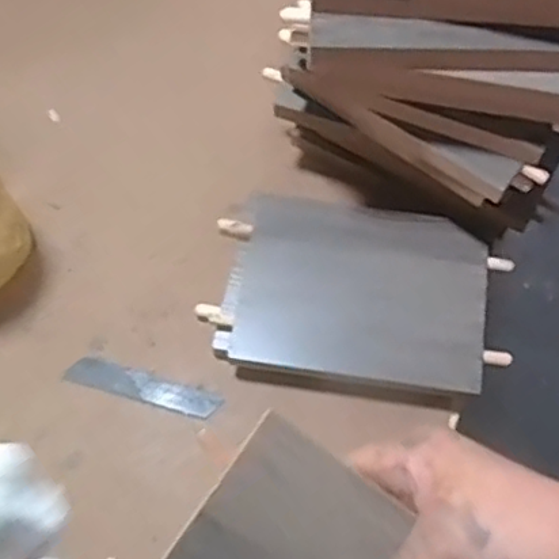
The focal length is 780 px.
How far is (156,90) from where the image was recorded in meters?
0.593

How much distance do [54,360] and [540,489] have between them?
323mm

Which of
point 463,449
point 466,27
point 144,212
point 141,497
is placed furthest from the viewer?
point 144,212

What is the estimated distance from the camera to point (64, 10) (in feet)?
2.080

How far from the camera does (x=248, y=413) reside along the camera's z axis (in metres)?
0.494

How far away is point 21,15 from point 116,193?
0.632ft

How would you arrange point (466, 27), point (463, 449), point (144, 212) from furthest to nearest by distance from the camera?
point (144, 212) → point (466, 27) → point (463, 449)

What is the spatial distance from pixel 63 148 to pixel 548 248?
104.8cm

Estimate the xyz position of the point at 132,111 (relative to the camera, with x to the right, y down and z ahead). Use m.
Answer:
(-0.111, -0.126, 0.587)

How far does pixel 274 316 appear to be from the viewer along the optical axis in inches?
19.05

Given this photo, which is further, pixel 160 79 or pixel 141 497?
pixel 160 79

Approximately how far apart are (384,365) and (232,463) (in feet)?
0.571

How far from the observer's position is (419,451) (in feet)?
1.066

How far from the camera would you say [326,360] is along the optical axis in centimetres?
47.8

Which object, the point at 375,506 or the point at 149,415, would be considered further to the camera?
the point at 149,415

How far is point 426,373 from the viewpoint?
471 millimetres

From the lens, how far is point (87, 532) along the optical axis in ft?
1.541

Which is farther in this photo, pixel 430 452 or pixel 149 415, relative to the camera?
pixel 149 415

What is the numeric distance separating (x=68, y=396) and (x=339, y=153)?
24.1 centimetres

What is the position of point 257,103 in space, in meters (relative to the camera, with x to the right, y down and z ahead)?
(-0.017, -0.131, 0.576)

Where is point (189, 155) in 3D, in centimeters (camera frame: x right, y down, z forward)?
(-6.6, -9.1, 56.8)

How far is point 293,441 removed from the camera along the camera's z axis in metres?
0.328

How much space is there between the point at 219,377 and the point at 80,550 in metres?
0.127
